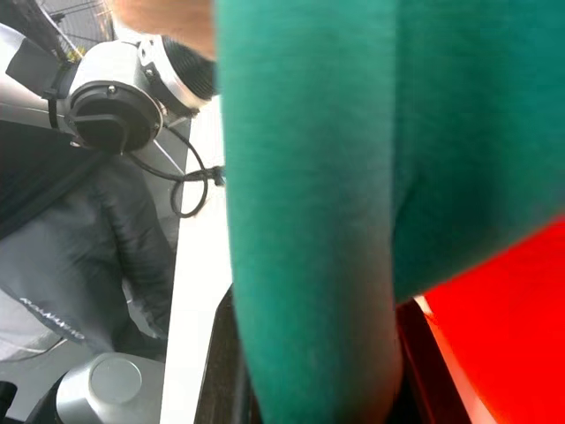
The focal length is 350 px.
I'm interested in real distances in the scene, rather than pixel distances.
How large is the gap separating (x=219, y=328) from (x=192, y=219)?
33.4 centimetres

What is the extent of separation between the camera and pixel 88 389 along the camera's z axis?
0.356 metres

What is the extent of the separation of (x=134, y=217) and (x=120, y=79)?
58.3 cm

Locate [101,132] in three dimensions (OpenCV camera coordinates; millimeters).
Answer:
(-131, -58, 257)

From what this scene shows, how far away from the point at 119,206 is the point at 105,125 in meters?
0.530

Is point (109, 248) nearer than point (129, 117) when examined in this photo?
No

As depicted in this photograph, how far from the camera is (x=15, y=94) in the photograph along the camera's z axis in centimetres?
26.4

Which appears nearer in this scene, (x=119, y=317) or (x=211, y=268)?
(x=211, y=268)

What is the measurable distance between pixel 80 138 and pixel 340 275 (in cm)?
27.2

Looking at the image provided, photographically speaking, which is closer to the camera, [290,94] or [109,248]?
[290,94]

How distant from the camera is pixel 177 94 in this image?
255mm

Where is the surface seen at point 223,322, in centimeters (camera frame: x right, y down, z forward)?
(-1.0, 2.1, 6.5)

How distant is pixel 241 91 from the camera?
0.047 m

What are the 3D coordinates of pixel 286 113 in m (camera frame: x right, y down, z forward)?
(0.001, -0.013, 0.046)

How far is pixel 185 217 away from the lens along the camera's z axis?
1.281 ft

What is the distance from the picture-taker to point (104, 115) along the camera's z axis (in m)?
0.248

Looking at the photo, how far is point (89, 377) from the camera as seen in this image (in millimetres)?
363

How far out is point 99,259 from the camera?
723mm

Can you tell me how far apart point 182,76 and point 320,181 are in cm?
23.1

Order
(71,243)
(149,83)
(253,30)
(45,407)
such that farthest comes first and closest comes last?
(71,243), (45,407), (149,83), (253,30)

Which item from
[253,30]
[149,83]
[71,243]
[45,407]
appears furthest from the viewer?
[71,243]

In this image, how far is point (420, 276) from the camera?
6.3 cm
